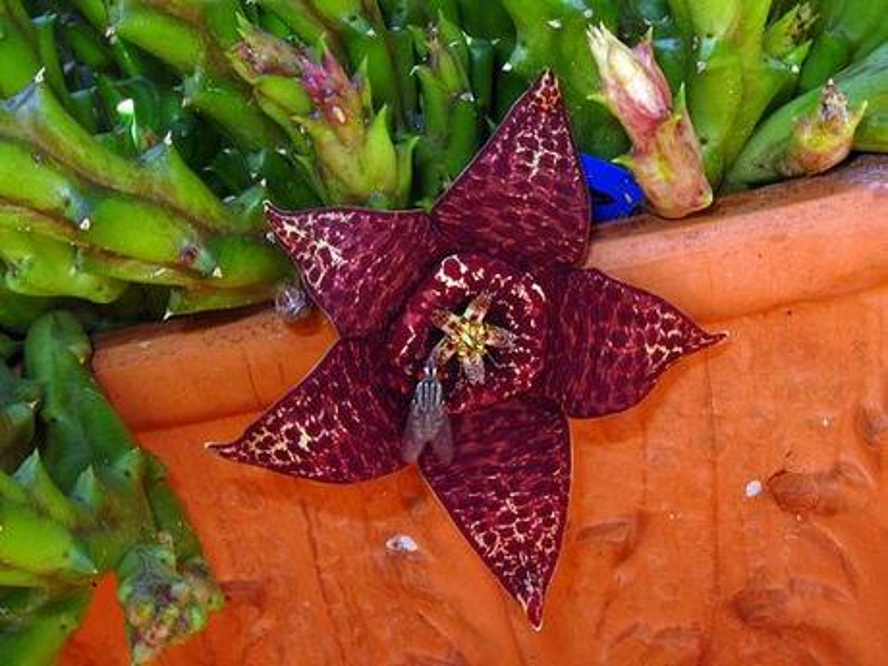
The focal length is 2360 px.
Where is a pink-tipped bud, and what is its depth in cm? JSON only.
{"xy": [651, 126], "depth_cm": 22.6}
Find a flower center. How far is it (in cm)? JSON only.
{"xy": [471, 333], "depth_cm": 23.6}
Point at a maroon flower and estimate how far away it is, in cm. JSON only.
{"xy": [470, 344], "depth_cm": 23.6}
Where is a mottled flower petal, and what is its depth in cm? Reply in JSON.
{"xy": [510, 493], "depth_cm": 23.6}
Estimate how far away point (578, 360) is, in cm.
23.8
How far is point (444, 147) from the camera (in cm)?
24.9
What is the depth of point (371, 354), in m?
0.237
